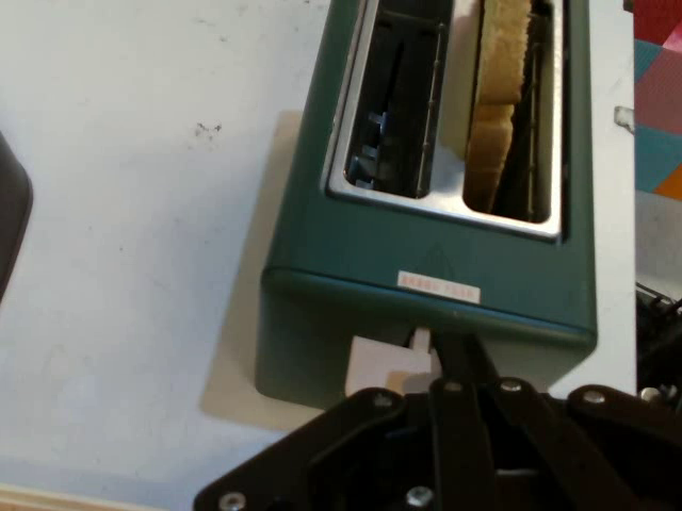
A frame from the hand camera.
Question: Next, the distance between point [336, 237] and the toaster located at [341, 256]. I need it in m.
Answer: 0.008 m

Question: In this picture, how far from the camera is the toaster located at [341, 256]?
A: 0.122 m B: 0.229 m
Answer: B

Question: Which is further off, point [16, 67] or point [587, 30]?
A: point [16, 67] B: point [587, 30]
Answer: A

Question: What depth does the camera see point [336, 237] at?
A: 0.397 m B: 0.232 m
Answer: B

